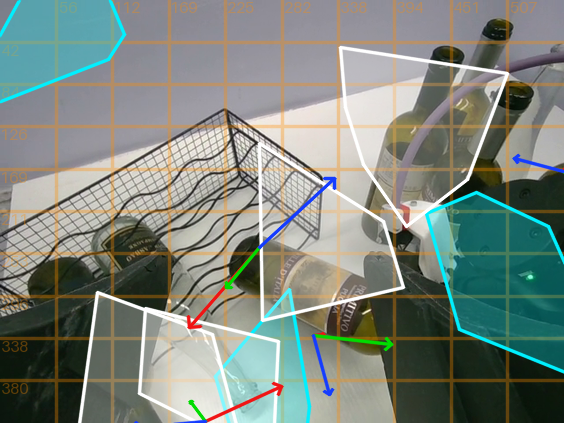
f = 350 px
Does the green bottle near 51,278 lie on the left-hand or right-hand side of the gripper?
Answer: Left
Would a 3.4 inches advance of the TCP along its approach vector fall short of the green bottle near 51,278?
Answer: Yes
